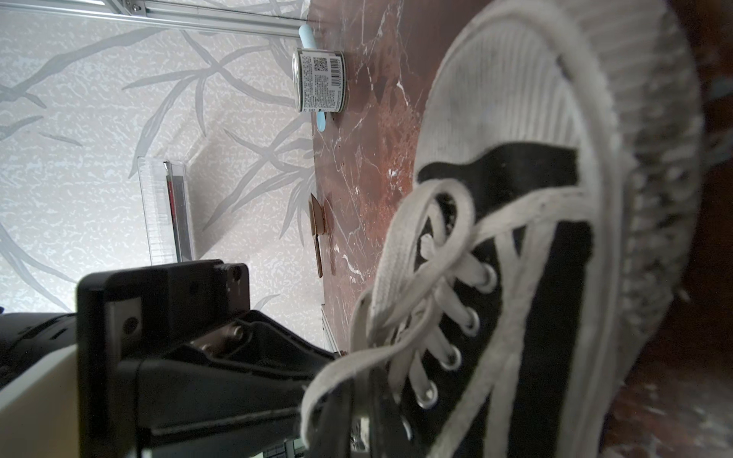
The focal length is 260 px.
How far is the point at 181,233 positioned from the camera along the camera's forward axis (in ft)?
2.104

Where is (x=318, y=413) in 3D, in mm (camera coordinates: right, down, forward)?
(-13, 59, 90)

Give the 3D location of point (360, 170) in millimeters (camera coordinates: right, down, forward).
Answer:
(4, -72, 328)

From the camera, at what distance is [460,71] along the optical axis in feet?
0.291

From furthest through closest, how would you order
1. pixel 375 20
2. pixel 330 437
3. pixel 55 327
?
pixel 375 20, pixel 55 327, pixel 330 437

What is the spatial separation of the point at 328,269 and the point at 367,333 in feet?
1.787

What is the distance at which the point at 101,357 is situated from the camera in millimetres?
93

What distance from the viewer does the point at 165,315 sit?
0.112 m

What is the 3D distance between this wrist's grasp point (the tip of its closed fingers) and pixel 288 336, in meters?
0.053

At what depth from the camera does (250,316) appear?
14.4cm

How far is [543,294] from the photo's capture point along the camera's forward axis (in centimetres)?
6.6

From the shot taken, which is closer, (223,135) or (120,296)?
(120,296)

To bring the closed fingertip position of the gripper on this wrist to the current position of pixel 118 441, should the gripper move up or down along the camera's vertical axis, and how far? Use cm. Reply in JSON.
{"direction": "down", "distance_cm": 1.7}

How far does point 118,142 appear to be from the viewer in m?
0.619

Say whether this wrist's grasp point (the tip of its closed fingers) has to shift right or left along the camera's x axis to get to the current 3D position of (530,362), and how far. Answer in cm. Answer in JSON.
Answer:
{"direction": "right", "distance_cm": 4.7}

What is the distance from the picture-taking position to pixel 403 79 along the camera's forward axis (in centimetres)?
20.5

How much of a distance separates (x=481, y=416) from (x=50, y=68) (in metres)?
0.943

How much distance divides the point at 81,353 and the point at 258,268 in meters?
0.694

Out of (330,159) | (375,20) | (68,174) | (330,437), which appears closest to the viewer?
(330,437)

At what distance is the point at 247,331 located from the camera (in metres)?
0.132

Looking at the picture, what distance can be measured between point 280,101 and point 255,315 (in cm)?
68.6

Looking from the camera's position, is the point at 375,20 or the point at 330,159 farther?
the point at 330,159

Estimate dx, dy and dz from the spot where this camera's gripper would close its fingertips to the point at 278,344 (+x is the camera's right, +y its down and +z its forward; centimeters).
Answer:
(-3.9, 0.4, 3.8)

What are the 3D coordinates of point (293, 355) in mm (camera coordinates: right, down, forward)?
(-31, 57, 127)

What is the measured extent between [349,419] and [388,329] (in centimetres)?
2.6

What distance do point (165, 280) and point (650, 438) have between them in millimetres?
182
